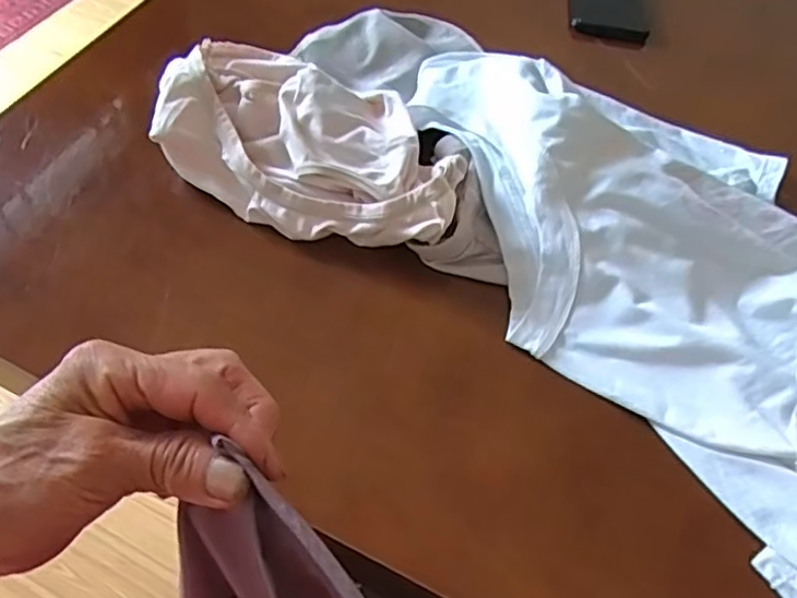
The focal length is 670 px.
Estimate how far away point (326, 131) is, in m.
0.477
